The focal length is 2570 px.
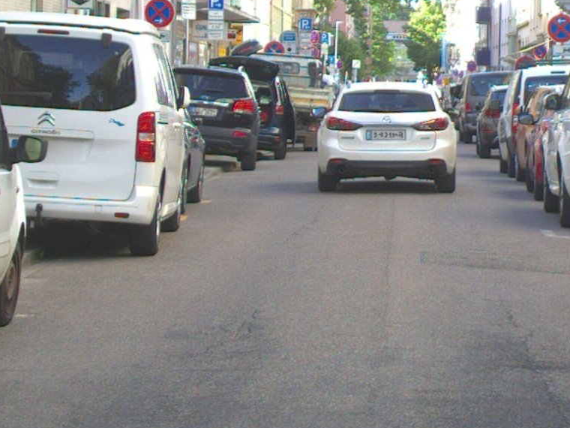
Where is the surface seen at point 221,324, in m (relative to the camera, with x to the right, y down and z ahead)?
(-0.38, 0.66, 15.68)

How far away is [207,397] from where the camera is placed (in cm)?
1213

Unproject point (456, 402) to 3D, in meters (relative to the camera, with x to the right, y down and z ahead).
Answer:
(0.80, 0.87, 12.00)

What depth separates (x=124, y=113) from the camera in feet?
69.0

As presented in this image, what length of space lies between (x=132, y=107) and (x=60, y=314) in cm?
496

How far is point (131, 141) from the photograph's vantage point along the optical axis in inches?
828

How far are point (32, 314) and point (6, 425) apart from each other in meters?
4.58

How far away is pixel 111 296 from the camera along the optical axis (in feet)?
57.1

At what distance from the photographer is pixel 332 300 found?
677 inches

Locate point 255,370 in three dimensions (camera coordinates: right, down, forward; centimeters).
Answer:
(-15, 79, 1320)

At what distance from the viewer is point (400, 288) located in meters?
18.1

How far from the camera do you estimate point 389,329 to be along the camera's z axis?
15200 mm

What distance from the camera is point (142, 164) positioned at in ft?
69.2

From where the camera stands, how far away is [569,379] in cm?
1298
